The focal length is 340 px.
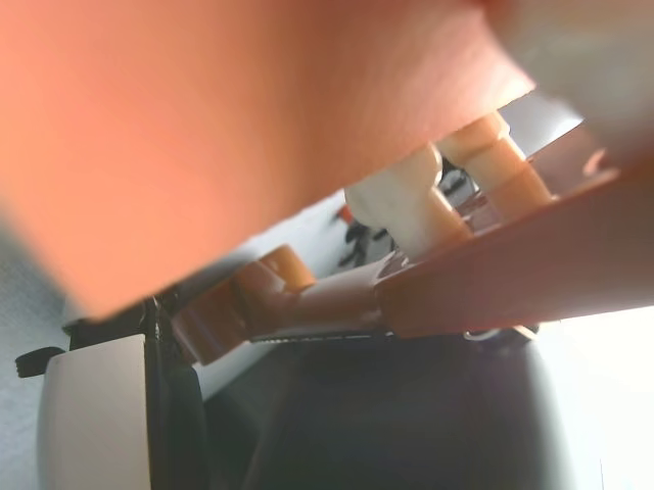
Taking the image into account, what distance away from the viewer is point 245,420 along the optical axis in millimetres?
615
